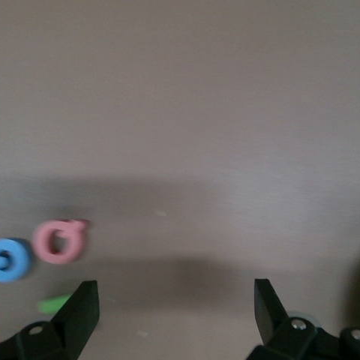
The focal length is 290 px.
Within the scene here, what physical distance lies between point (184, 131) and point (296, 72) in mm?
100

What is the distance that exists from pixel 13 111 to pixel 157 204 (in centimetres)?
13.4

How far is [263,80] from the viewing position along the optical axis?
0.741 ft

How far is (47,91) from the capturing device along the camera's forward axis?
0.233 metres

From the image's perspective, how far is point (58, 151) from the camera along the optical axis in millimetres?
230

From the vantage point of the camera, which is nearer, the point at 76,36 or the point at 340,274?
the point at 340,274

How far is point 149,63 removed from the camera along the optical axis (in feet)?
0.756

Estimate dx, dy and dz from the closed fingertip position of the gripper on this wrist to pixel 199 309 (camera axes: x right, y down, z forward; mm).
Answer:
(17, 38, 54)

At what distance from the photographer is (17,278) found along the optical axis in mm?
226

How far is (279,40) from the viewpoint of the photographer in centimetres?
22.7

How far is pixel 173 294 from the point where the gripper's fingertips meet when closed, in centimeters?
6.2

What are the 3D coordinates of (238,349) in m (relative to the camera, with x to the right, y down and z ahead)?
(0.044, 0.127, 0.214)

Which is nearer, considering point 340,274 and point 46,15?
point 340,274

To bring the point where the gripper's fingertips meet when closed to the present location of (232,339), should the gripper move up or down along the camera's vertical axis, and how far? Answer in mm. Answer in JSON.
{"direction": "down", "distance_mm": 60}

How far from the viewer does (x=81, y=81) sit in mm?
232

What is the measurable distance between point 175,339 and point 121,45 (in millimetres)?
231

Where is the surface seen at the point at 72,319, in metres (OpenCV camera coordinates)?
(-0.044, 0.057, 0.120)

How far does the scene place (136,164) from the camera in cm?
22.6

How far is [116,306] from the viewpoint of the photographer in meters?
0.221

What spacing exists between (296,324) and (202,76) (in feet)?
0.609

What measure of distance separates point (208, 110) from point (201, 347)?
0.181m

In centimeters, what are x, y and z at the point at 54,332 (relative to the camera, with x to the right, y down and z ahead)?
(-4.6, 5.5, 10.7)

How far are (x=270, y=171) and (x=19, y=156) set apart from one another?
7.69 inches

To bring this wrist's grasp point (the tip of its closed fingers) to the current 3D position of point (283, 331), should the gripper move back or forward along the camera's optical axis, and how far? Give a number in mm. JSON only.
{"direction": "back", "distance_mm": 63}
